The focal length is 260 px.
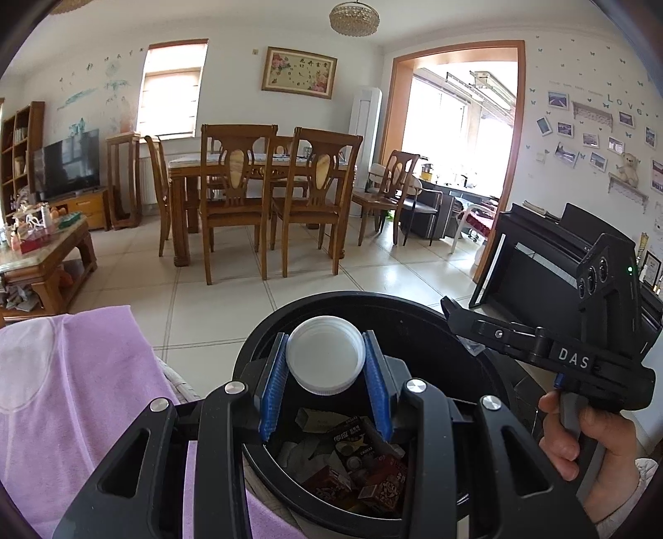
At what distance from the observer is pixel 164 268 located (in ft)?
5.678

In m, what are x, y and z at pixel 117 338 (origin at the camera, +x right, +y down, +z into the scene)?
(-0.215, 0.063, 0.196)

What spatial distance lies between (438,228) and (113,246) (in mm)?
3873

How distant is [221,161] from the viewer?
1.342 meters

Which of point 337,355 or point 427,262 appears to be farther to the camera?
point 427,262

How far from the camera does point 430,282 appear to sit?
2.153 meters

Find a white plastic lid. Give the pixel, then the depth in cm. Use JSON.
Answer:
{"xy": [325, 360], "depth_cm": 11.5}

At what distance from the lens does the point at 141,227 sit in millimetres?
2377

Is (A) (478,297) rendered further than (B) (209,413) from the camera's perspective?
Yes

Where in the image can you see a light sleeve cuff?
(644,471)

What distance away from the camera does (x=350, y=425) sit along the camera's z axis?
1.310ft

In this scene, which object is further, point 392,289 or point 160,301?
point 392,289

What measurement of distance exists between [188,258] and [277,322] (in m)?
1.862

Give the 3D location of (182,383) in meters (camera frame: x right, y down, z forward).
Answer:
(-0.118, 0.088, 0.176)

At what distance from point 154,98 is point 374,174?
320.2cm

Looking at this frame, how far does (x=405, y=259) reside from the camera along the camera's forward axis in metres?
2.495

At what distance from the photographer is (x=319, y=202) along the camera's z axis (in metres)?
1.747

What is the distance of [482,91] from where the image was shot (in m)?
2.688

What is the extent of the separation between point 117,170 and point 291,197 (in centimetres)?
244.4
